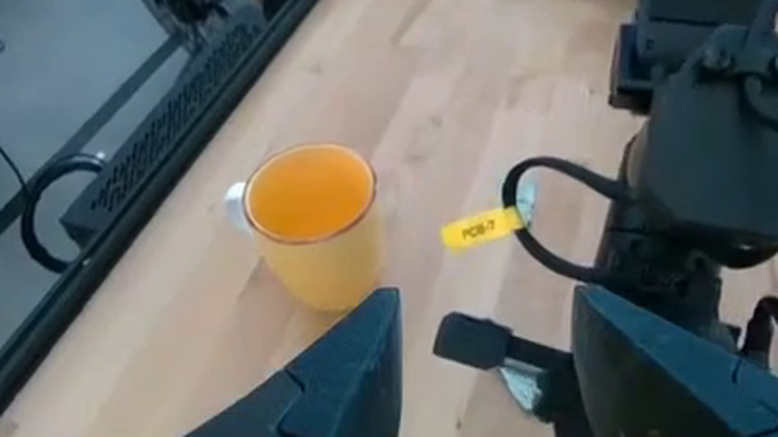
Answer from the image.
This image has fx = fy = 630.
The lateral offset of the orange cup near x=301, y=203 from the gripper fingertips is 10 centimeters left.
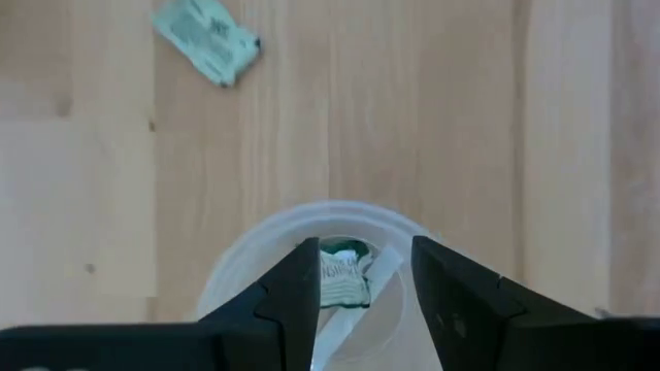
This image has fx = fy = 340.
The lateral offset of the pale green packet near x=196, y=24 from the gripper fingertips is 8 centimeters left.
